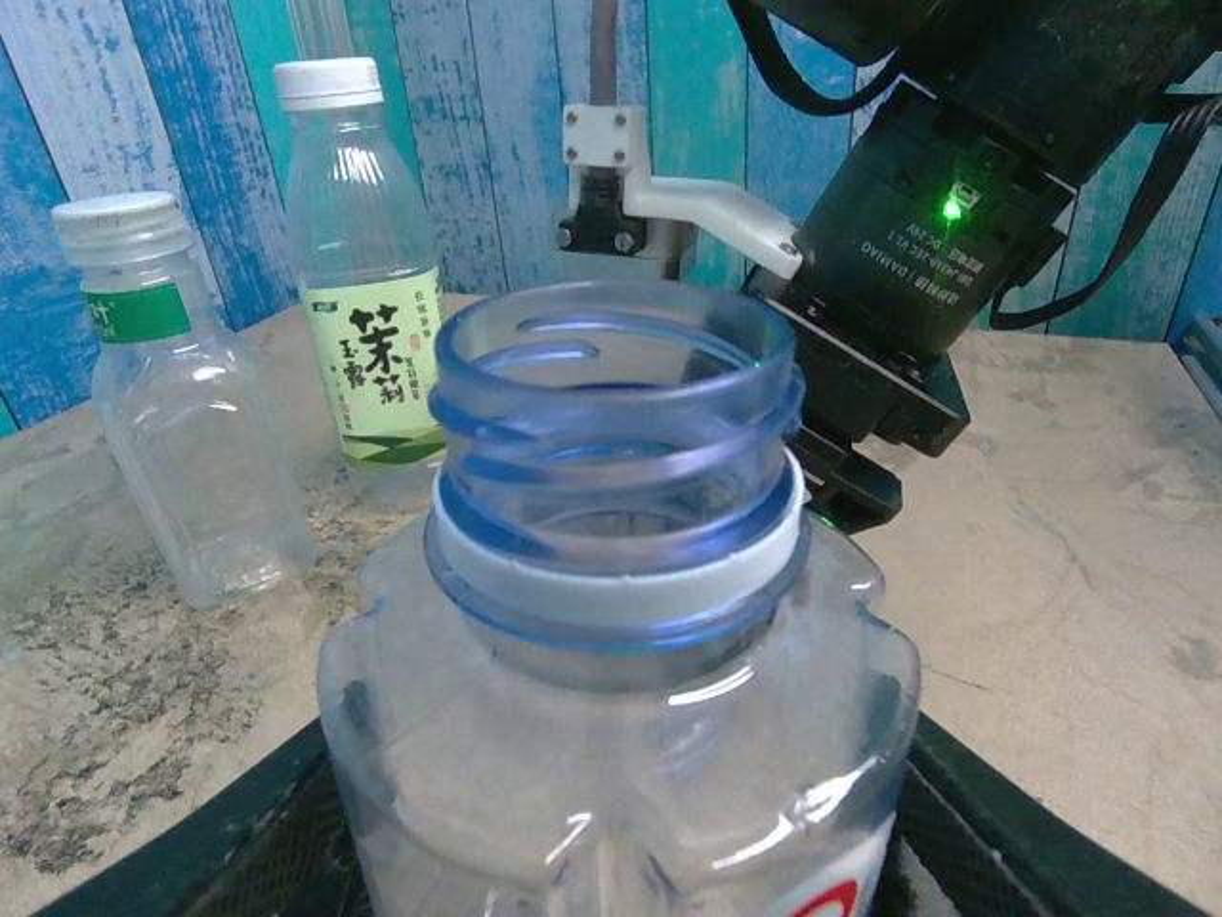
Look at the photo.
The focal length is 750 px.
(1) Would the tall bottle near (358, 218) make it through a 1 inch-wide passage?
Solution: No.
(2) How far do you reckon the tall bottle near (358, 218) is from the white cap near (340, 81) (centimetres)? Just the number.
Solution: 5.1
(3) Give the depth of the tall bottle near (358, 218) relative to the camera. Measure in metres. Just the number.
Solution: 0.307
